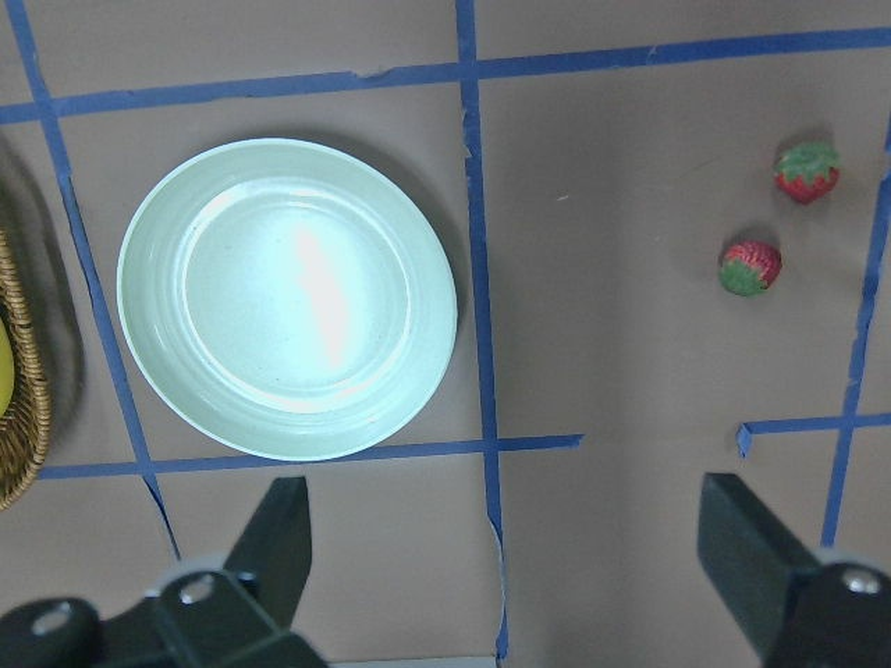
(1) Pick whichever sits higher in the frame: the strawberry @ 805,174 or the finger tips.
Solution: The strawberry @ 805,174 is higher in the frame.
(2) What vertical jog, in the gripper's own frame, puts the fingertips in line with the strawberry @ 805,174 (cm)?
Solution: Go 8.2 centimetres up.
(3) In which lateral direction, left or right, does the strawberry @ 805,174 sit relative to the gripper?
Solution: From what I can see, right.
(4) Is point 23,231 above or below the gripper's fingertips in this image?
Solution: In the image, point 23,231 is above the gripper's fingertips.
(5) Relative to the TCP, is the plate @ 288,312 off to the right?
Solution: no
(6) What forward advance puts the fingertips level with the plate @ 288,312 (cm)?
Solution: About 24.2 centimetres.
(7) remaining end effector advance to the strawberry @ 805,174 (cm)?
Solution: Roughly 21.3 centimetres ahead of the tips.
